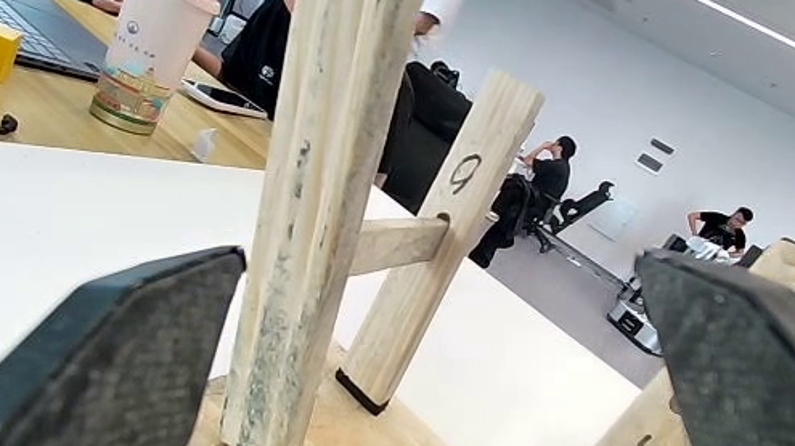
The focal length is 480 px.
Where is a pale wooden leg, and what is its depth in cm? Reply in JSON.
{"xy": [503, 113], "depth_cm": 25.3}
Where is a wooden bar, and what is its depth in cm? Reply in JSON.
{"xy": [407, 241], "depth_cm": 23.4}
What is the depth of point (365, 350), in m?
0.294
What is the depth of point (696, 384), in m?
0.076
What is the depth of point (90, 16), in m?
0.751
